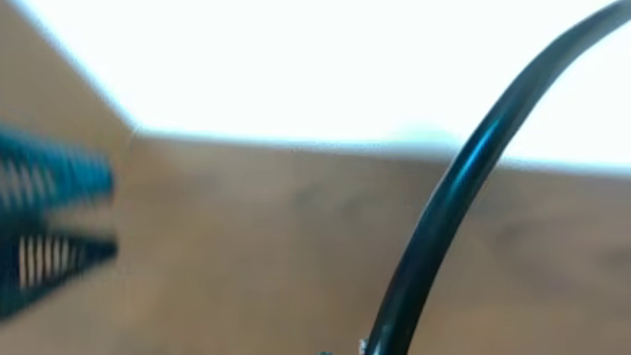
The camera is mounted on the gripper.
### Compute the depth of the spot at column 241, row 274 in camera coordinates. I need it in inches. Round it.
27 in from the camera.

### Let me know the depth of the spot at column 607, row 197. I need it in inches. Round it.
20 in or so.

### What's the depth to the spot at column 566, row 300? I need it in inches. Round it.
The depth is 18 in.

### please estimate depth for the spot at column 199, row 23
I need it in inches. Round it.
28 in from the camera.

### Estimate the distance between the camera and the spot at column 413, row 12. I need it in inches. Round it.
The spot at column 413, row 12 sits about 20 in away.

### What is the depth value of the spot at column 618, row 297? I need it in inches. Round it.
Depth: 17 in.

